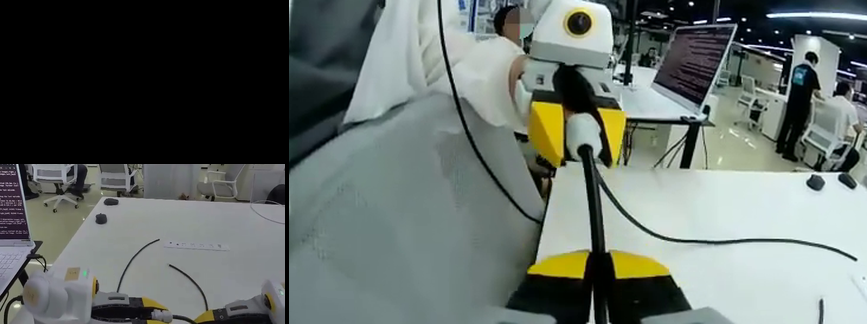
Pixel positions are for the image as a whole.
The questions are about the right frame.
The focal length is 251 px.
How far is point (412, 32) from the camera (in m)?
0.206
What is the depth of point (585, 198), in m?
0.475
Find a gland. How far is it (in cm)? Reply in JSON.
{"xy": [581, 136], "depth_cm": 15.0}
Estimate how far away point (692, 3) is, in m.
4.537
